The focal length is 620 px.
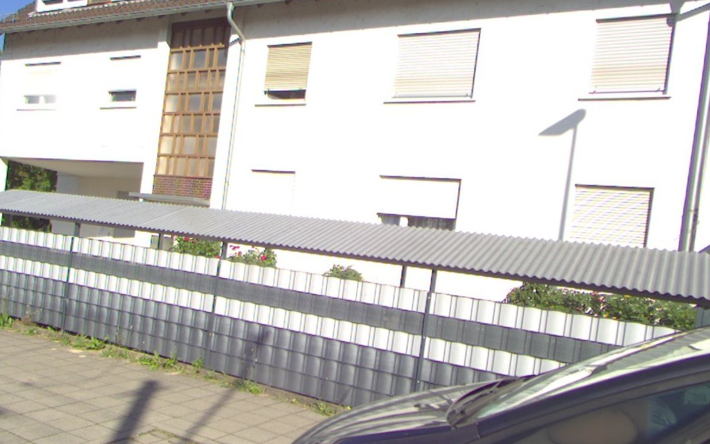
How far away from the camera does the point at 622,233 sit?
10.6 m

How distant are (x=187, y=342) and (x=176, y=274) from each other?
2.55 feet

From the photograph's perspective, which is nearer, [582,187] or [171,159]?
[582,187]

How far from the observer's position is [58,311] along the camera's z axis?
26.4 ft

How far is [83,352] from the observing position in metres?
7.41

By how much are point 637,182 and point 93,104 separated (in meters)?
13.7

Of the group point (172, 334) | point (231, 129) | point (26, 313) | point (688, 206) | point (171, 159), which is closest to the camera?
point (172, 334)

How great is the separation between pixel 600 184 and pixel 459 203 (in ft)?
8.07

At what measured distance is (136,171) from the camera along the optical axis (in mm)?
17744

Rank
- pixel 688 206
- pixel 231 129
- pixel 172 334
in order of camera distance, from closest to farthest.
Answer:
pixel 172 334 → pixel 688 206 → pixel 231 129

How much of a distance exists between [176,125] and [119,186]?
5683mm

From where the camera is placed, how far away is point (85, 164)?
58.0ft

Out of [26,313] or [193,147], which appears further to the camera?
[193,147]

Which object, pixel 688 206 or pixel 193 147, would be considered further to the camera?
pixel 193 147

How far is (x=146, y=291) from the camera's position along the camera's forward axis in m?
7.39

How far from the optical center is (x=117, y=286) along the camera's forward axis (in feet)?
25.1

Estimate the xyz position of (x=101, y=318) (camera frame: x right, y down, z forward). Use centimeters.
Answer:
(-326, 119, 772)

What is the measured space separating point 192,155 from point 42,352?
9.84m

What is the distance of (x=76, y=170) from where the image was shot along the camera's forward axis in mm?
19377

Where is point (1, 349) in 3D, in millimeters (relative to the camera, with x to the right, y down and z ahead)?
(-4233, 1457, 7122)

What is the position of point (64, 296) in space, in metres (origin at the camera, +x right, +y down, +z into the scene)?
(-3.90, 0.96, 8.08)

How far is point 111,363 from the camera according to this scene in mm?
6953

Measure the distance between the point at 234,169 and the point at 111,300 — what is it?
23.4 feet
